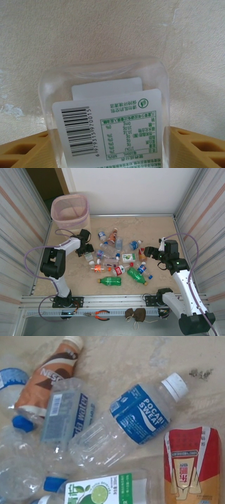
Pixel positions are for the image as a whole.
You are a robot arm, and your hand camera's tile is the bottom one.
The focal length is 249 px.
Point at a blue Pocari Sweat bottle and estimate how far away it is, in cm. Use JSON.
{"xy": [136, 418], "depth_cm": 28.1}
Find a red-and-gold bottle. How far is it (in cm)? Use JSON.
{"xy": [192, 472], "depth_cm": 23.7}
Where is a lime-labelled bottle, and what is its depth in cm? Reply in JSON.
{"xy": [96, 500], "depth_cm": 29.1}
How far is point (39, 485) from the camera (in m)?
0.328
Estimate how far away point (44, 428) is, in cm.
34.2
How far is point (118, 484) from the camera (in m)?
0.284
